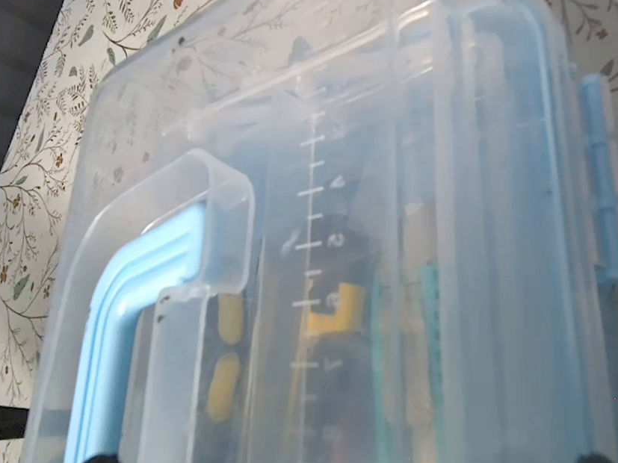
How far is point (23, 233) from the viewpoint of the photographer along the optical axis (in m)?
0.536

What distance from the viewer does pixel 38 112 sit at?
1.935ft

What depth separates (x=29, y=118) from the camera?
0.607 m

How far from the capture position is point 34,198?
0.538 metres

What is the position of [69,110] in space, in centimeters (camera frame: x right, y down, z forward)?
(-24.4, -11.9, 53.4)

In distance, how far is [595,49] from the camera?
18.8 cm

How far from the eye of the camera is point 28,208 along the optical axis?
1.784ft

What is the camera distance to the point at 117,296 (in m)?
0.146

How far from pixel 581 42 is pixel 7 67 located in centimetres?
67.5

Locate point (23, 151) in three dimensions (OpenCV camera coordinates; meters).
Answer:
(-0.319, -0.087, 0.592)

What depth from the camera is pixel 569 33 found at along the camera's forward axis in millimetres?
196

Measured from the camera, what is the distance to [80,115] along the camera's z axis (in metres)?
0.513

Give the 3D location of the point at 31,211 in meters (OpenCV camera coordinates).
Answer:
(-0.278, -0.021, 0.535)
